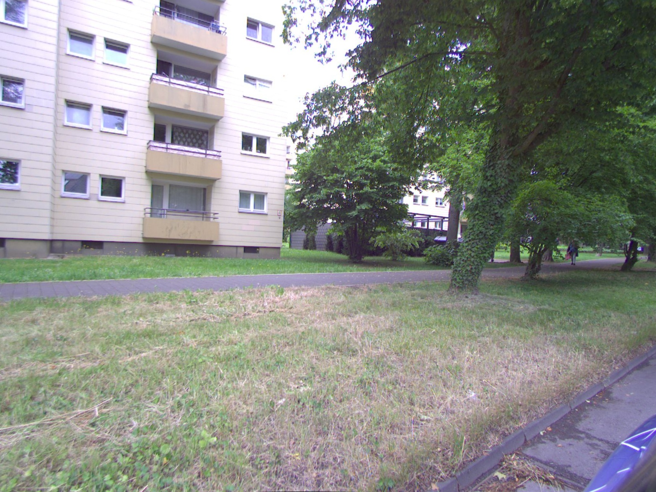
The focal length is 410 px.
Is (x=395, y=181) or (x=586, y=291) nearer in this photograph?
(x=586, y=291)

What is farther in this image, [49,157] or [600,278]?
[600,278]

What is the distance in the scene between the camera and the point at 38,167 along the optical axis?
13410mm

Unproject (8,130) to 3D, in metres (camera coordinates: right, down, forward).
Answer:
(-10.59, -3.70, 12.95)

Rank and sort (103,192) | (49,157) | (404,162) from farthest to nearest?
(103,192) → (49,157) → (404,162)

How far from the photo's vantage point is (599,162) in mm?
14188

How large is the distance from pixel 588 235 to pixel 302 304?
7883mm

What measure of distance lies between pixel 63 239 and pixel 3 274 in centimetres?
743

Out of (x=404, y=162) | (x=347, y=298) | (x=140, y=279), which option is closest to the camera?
(x=347, y=298)

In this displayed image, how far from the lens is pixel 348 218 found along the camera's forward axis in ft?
57.6

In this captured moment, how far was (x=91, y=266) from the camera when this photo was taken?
11.7 meters

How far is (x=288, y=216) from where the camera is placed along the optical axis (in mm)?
21102

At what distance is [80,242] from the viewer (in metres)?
15.5

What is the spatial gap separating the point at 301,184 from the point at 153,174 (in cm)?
628

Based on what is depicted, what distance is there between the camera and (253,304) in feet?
21.8

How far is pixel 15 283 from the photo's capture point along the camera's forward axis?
26.6 feet

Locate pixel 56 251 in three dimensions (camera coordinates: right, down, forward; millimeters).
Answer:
(-10383, 209, 15055)

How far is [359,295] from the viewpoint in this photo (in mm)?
8291

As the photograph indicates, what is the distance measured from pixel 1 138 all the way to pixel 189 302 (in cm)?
1134

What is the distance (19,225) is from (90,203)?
2.77 m

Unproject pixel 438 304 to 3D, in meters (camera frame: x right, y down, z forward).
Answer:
(2.02, 1.02, 7.61)

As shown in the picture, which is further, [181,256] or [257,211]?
[257,211]

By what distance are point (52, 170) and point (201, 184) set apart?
6.13 meters
